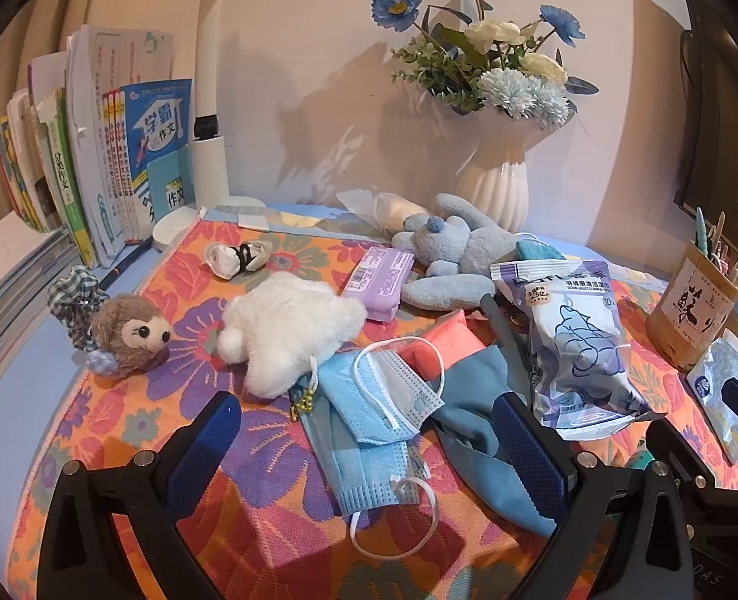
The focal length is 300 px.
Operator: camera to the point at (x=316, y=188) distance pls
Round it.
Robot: The camera's distance to the point at (x=316, y=188) comes out to 0.42 m.
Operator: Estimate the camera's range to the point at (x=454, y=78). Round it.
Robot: The z-distance from the camera to the point at (x=454, y=78) is 0.26 m.
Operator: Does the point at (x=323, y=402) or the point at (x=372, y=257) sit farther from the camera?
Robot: Between the point at (x=323, y=402) and the point at (x=372, y=257), the one lying at greater depth is the point at (x=372, y=257).
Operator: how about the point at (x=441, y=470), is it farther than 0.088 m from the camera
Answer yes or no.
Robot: Yes
